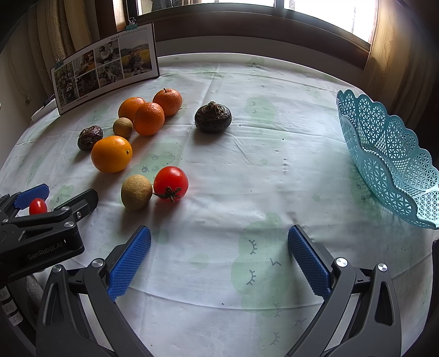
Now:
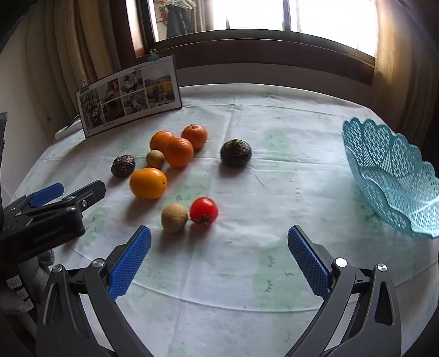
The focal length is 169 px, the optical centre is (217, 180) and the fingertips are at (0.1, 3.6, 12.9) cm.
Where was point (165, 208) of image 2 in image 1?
[125, 181]
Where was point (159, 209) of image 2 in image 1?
[122, 183]
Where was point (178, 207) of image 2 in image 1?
[140, 179]
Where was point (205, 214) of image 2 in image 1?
[170, 186]
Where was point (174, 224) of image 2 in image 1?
[135, 200]
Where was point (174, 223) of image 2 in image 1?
[134, 199]
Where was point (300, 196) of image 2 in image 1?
[288, 168]
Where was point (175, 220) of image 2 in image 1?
[135, 195]
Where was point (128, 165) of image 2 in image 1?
[94, 137]
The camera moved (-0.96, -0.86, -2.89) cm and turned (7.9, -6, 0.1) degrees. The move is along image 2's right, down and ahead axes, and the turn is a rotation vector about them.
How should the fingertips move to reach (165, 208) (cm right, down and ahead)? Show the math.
In image 1: (125, 181)
Lens distortion: too large to triangulate
Estimated depth ≈ 15.2 cm
Right of the camera ≈ -4.9 cm
Down from the camera ≈ 2.7 cm
Offset = (right, down, depth) - fingertips = (-4.9, 2.7, 15.2) - (0.1, 3.6, 12.9) = (-5.0, -0.9, 2.3) cm
Between the fingers? no
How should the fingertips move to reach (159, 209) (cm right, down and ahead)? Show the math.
In image 1: (122, 183)
Lens distortion: too large to triangulate
Estimated depth ≈ 17.7 cm
Right of the camera ≈ -6.4 cm
Down from the camera ≈ 3.2 cm
Offset = (right, down, depth) - fingertips = (-6.4, 3.2, 17.7) - (0.1, 3.6, 12.9) = (-6.5, -0.4, 4.8) cm
Between the fingers? no
